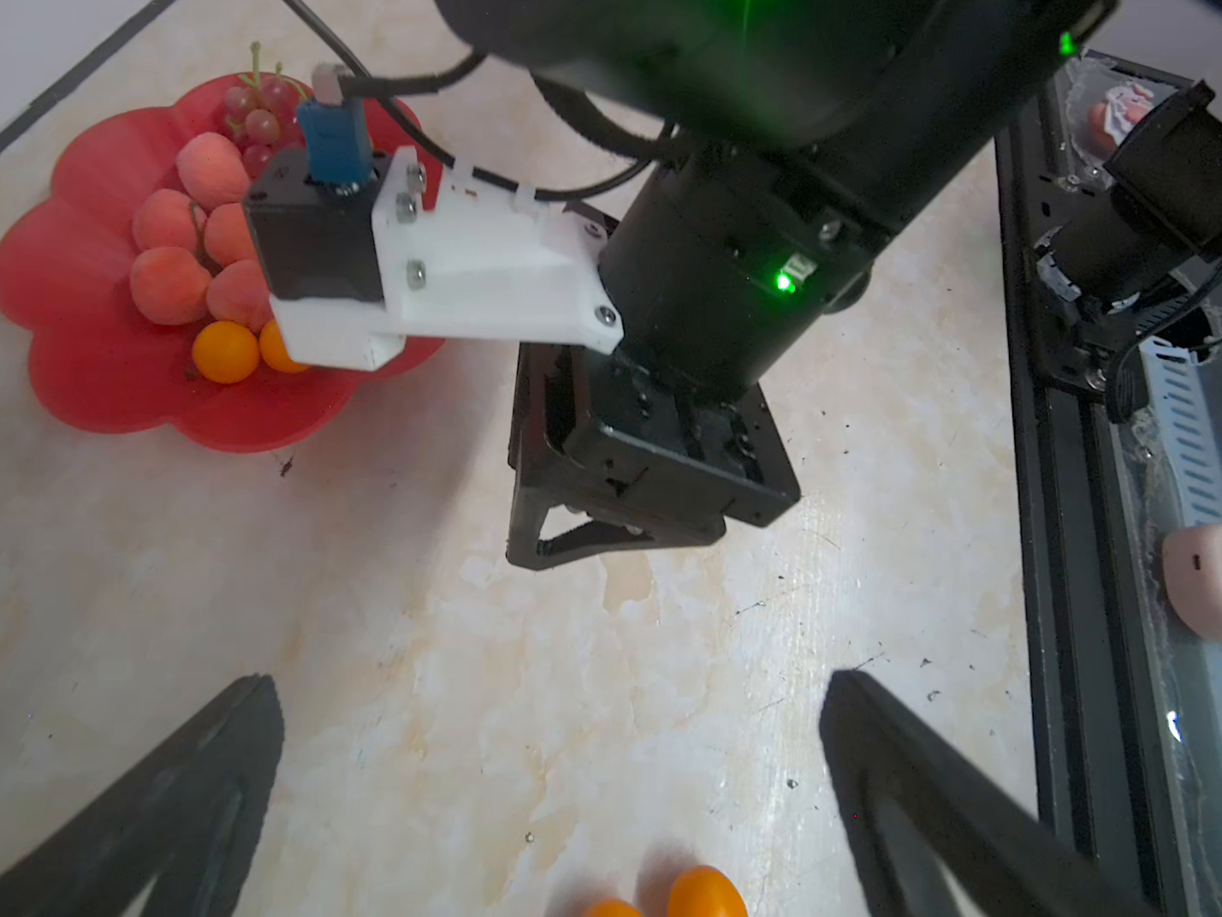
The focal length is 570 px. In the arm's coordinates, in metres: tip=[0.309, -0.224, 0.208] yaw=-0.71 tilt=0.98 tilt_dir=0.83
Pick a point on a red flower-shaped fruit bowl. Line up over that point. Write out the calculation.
Red flower-shaped fruit bowl: pixel (112, 376)
Spot straight below the gripper: (518, 723)
Offset right in the image ≈ -0.216 m
Offset up in the image ≈ 0.150 m
Image right, in the arm's axes = (cos(yaw), sin(yaw)) = (cos(-0.71), sin(-0.71)) = (0.758, -0.652)
Image up, in the arm's axes = (-sin(yaw), cos(yaw)) = (0.652, 0.758)
Move = offset right * image right + offset up * image up = -0.216 * (0.758, -0.652) + 0.150 * (0.652, 0.758) = (-0.066, 0.255) m
Target = tip + move = (0.309, -0.224) + (-0.066, 0.255) = (0.243, 0.031) m
Distance to move = sqrt((-0.066)^2 + 0.255^2) = 0.263 m
Lined up to begin with (within 0.02 m)? 0.263 >= 0.02, so no
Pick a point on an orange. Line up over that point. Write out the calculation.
Orange: pixel (226, 348)
Spot straight below the gripper: (518, 723)
Offset right in the image ≈ -0.161 m
Offset up in the image ≈ 0.167 m
Image right, in the arm's axes = (cos(yaw), sin(yaw)) = (cos(-0.71), sin(-0.71)) = (0.758, -0.652)
Image up, in the arm's axes = (-sin(yaw), cos(yaw)) = (0.652, 0.758)
Move = offset right * image right + offset up * image up = -0.161 * (0.758, -0.652) + 0.167 * (0.652, 0.758) = (-0.013, 0.232) m
Target = tip + move = (0.309, -0.224) + (-0.013, 0.232) = (0.296, 0.008) m
Distance to move = sqrt((-0.013)^2 + 0.232^2) = 0.232 m
Lined up to begin with (within 0.02 m)? 0.232 >= 0.02, so no
